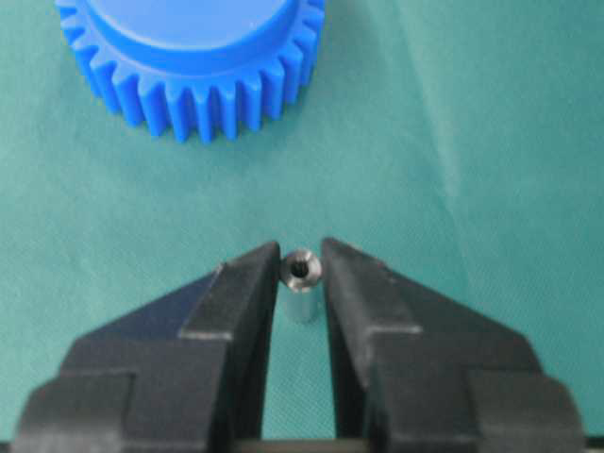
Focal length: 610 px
- the surface at (566,172) depth from viewpoint (cm): 19.8
- the silver shaft depth (cm): 15.8
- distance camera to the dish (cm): no dish visible
